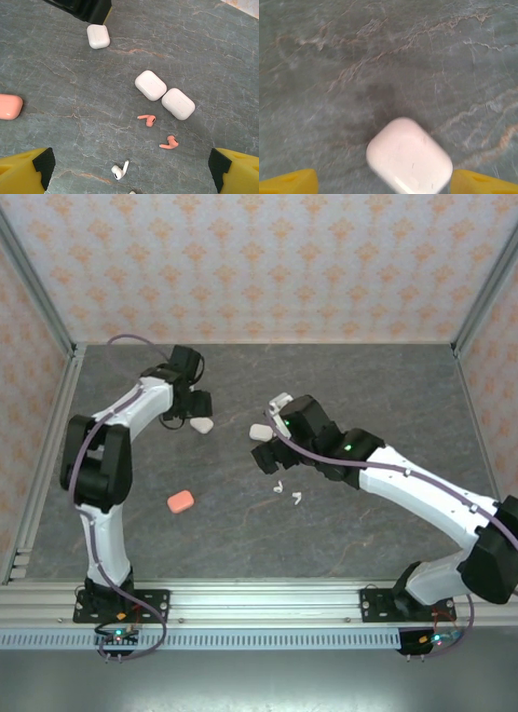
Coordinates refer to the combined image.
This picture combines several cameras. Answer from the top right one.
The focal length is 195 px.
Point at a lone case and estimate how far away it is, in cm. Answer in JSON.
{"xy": [409, 160], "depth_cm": 12.9}
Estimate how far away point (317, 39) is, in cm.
14.5
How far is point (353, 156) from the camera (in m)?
0.150
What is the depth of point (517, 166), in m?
0.154
